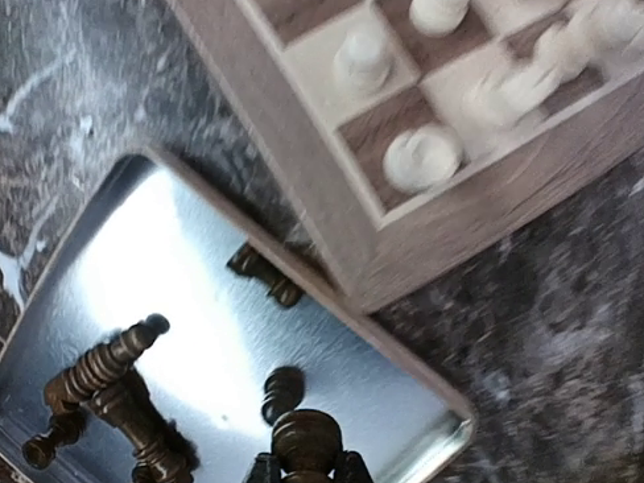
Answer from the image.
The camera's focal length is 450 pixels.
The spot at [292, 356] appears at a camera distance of 16.6 centimetres.
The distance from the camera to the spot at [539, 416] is 16.8 centimetres.
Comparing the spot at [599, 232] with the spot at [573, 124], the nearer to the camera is the spot at [573, 124].
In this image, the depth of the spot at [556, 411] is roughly 16.7 centimetres.
